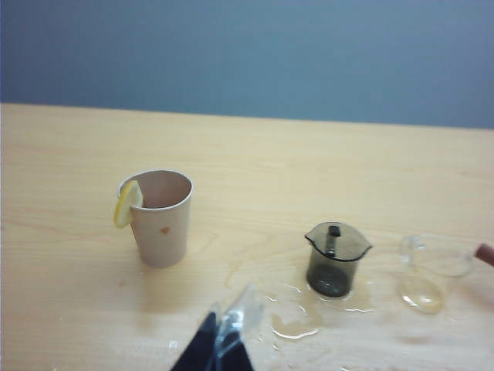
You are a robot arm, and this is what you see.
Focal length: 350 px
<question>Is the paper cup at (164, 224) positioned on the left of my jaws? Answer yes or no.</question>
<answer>Yes</answer>
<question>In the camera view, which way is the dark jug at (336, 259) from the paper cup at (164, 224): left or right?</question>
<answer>Right</answer>
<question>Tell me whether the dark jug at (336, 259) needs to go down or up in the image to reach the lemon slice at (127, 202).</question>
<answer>Up</answer>
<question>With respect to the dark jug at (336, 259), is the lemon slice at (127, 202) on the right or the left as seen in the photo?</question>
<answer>Left</answer>
